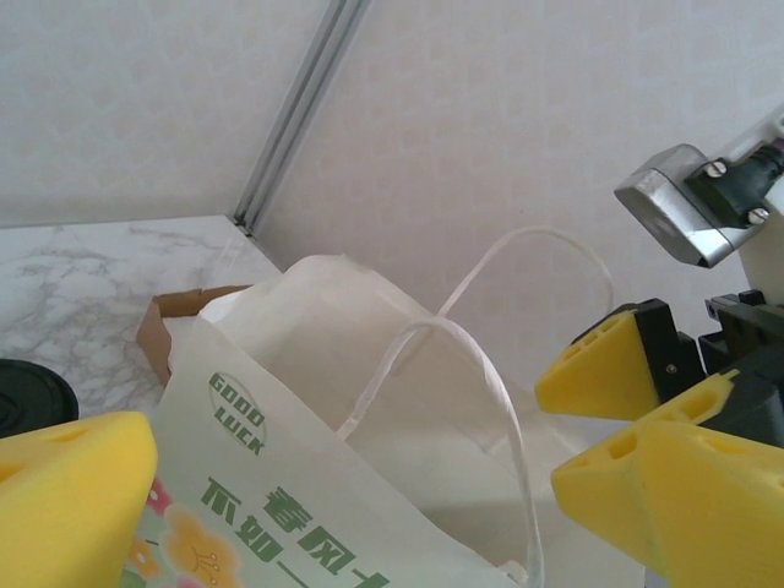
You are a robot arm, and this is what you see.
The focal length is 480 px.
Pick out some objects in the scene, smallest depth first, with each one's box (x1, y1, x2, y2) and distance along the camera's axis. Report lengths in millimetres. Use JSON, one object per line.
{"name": "white paper bag", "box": [121, 318, 518, 588], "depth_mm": 199}
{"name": "black round lid", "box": [0, 359, 78, 439], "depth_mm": 289}
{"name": "white paper bag", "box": [153, 257, 642, 588], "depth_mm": 309}
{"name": "brown cardboard box", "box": [137, 285, 247, 386], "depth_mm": 464}

